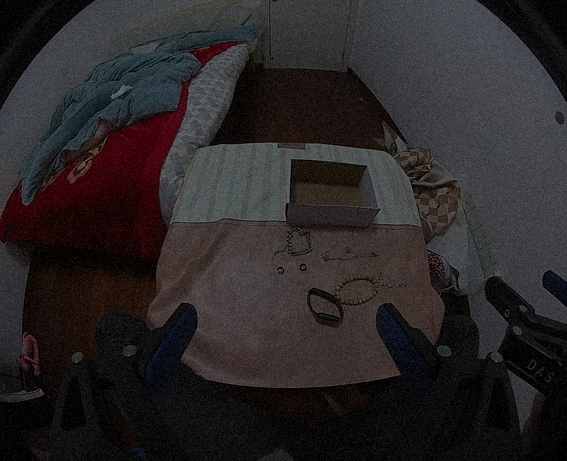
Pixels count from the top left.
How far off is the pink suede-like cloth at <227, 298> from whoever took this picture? Around 37.2cm
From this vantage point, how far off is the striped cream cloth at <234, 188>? Around 47.7cm
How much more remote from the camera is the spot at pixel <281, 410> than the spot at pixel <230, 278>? Around 22.7cm
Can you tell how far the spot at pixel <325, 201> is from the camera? Around 46.8cm
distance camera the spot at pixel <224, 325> Around 34.9cm
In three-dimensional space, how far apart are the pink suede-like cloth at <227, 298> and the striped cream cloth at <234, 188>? Around 24.7cm
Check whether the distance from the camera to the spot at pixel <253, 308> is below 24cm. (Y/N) N
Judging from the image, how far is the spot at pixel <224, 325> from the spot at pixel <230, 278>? Around 8.8cm
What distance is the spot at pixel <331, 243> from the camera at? Around 42.6cm
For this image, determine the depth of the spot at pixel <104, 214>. Around 47.0cm
